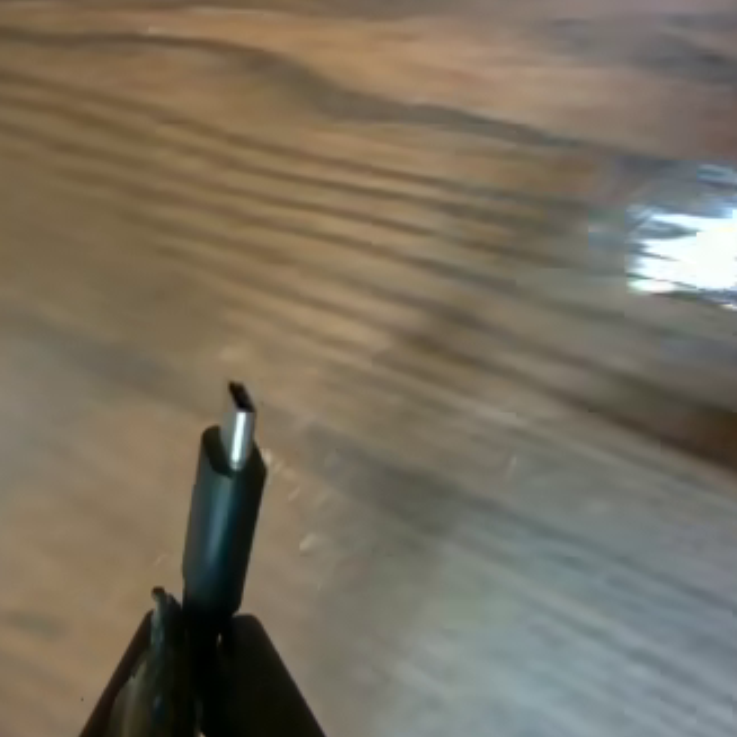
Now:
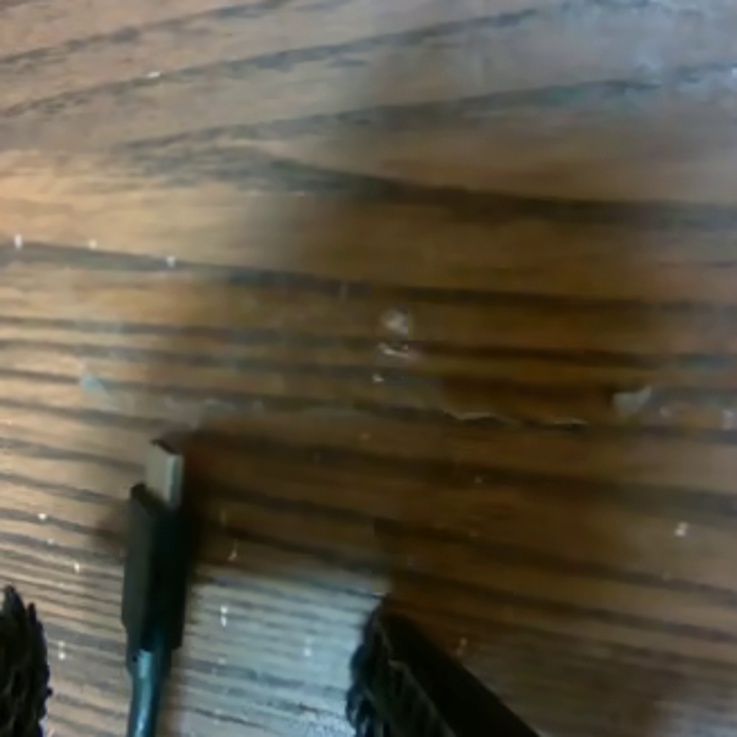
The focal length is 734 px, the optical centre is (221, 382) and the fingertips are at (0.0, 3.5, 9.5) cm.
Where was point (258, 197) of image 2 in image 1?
[671, 85]
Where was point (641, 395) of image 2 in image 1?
out of view
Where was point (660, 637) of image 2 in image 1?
out of view
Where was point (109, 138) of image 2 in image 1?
[535, 14]
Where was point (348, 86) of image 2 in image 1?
out of view
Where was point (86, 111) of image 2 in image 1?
out of view
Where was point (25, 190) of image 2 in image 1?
[431, 55]
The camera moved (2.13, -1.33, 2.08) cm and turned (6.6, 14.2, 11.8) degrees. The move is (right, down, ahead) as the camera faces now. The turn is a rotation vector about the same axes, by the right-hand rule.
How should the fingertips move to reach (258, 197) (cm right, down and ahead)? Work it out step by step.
Same point in image 1: (671, 85)
Lens distortion: small
With the camera's turn undone = (671, 85) rotated by (-6.6, -14.2, -11.8) degrees = (388, 147)
Parallax in x = 388 - 258 = 130 px
Pixels from centre = 388 - 221 = 167 px
Depth = (focal length * move right - pixels from centre * move ahead) / parallax = (734 * 2.13 - 167 * 2.08) / 130 = (1563.42 - 347.36) / 130 = 1216.06 / 130 = 9.4 cm
Right of the camera = (x - centre x) * depth / focal length = (258 - 221) * 9.4 / 734 = 0.5 cm
Down from the camera = (y - centre y) * depth / focal length = (197 - 382) * 9.4 / 734 = -2.4 cm
From the fingertips = (right, down, depth) - fingertips = (0.5, -2.4, 9.4) - (0.0, 3.5, 9.5) = (0.5, -5.9, -0.1) cm
Would closing now pinch that exact spot? no
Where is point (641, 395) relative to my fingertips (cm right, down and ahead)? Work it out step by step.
Same point in image 1: out of view, so can't triangulate
Depth by eye ≈ 7.9 cm
Right of the camera = (x - centre x) * depth / focal length = (641 - 221) * 7.9 / 734 = 4.5 cm
Down from the camera = (y - centre y) * depth / focal length = (395 - 382) * 7.9 / 734 = 0.1 cm
From the fingertips = (right, down, depth) - fingertips = (4.5, 0.1, 7.9) - (0.0, 3.5, 9.5) = (4.5, -3.4, -1.6) cm
Would closing now pinch that exact spot? no
